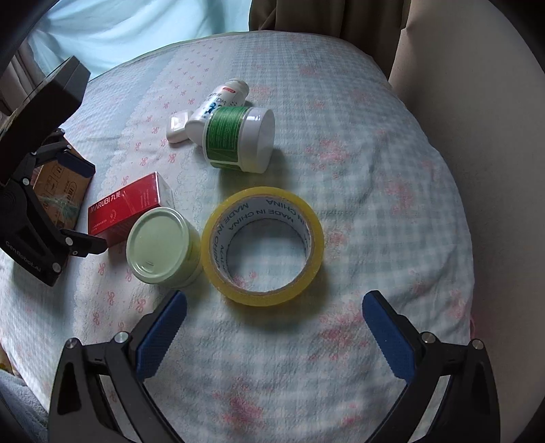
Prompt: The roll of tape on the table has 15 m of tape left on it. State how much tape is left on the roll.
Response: The roll has 15 m of tape left.

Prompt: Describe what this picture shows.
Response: Black grippers reach over a table with a patterned cloth, where a roll of tape sits among a red box, green and white containers and a small white item.

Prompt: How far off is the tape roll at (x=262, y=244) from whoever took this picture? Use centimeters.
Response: 18.8cm.

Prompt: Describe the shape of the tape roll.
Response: Round, like a ring

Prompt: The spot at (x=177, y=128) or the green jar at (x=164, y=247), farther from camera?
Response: The spot at (x=177, y=128).

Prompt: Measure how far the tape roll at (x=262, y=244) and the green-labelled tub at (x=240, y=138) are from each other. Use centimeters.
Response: 9.6cm.

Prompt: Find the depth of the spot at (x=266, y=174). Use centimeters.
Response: 21.5cm.

